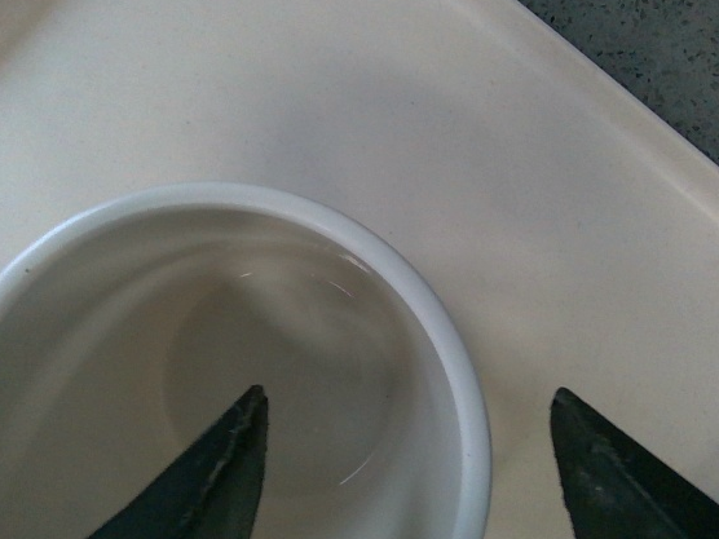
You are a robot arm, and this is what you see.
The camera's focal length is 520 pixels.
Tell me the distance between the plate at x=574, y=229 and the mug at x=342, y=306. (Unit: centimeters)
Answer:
They're about 8.5 centimeters apart.
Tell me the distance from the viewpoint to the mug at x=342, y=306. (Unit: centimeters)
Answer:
That's 17.1 centimeters.
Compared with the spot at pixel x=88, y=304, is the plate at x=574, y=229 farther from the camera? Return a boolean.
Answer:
True
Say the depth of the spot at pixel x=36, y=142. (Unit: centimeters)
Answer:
Close to 17.4 centimeters.
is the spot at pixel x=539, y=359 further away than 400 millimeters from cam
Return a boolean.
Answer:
False
